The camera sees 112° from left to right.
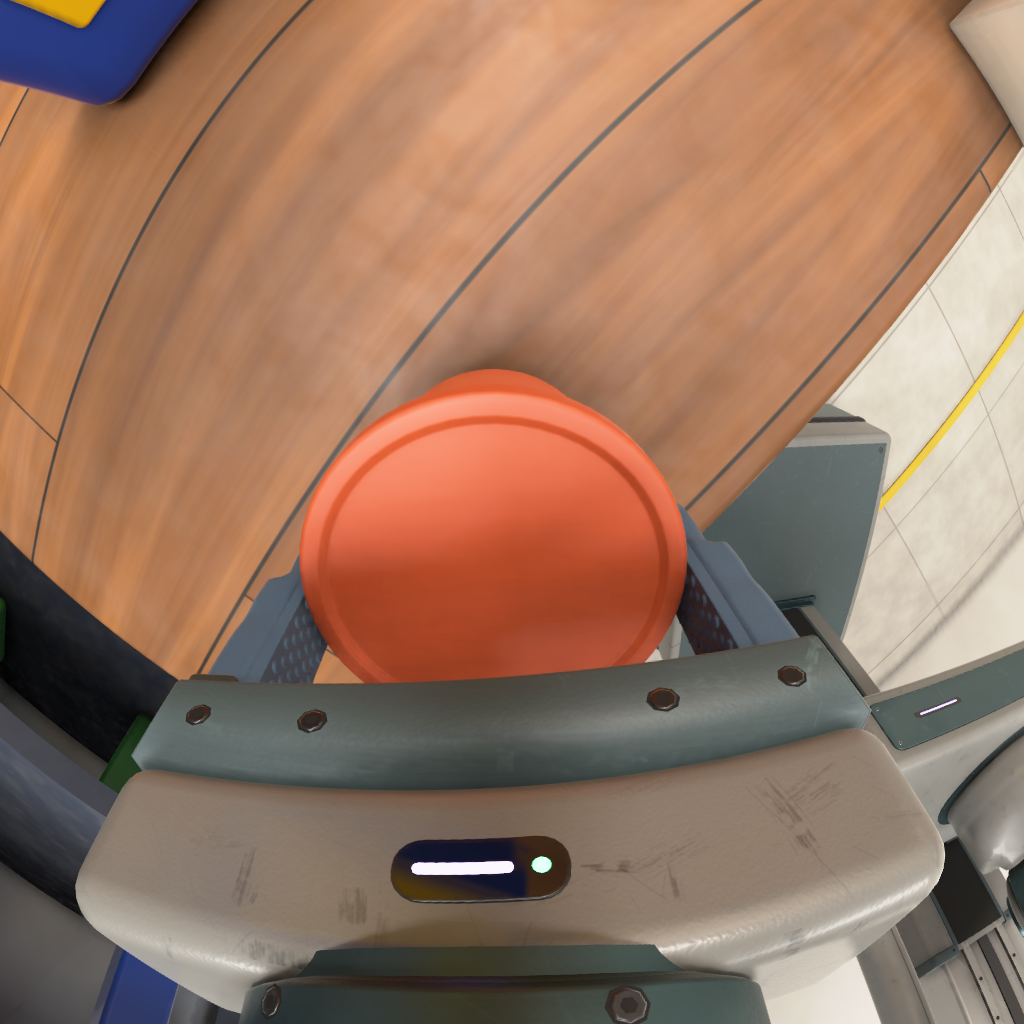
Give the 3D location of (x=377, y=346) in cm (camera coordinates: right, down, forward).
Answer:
(-5.5, -6.7, 20.0)

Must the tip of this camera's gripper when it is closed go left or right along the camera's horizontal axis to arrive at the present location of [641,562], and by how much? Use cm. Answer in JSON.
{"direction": "right", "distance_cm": 3.6}

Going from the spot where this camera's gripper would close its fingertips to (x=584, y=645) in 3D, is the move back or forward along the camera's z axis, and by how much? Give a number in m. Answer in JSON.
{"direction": "back", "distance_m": 0.032}

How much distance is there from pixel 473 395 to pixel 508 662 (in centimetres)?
7.0

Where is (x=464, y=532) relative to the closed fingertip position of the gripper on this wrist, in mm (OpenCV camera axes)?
(-6, -5, -47)

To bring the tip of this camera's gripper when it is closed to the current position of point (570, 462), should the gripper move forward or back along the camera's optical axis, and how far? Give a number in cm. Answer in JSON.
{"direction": "back", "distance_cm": 5.3}

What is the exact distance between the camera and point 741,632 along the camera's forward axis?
0.10 metres

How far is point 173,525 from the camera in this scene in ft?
0.76

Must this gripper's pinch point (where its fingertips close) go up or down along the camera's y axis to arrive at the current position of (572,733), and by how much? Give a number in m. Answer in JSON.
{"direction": "down", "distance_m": 0.019}

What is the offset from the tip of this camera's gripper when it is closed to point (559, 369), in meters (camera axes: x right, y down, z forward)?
(0.024, -0.068, 0.044)

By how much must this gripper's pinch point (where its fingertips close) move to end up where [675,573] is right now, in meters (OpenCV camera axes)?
(0.044, 0.005, -0.043)

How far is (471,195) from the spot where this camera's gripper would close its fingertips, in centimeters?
13.3

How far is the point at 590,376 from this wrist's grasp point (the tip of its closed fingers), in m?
0.09

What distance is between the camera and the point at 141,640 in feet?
0.86

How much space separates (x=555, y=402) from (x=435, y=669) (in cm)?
7.6

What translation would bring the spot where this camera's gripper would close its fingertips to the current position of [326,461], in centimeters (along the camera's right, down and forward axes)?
(-7.7, -3.2, 5.7)

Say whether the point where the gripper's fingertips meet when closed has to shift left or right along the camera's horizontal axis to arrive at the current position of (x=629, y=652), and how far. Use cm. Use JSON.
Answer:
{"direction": "right", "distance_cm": 3.6}

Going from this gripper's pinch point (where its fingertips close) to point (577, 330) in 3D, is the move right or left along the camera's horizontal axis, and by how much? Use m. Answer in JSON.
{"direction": "right", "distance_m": 0.031}

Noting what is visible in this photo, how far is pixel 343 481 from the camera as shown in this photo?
108 mm

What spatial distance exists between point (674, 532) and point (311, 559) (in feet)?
0.28
